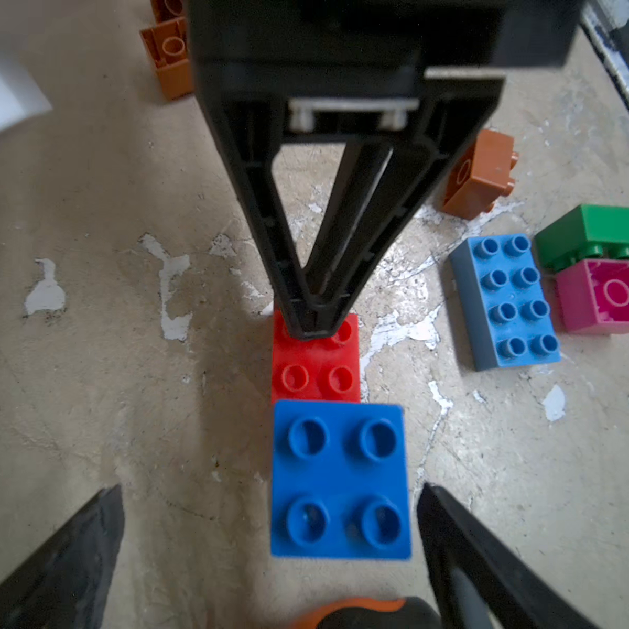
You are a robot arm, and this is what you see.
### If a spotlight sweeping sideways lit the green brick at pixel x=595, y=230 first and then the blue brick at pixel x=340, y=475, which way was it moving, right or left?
left

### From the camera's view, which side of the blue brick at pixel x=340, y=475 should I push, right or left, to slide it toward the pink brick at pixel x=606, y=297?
left

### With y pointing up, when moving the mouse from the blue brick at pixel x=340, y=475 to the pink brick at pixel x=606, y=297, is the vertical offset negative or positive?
positive

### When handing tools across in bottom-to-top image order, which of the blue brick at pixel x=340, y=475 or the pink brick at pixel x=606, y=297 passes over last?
the pink brick

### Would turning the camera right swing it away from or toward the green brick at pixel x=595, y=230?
toward

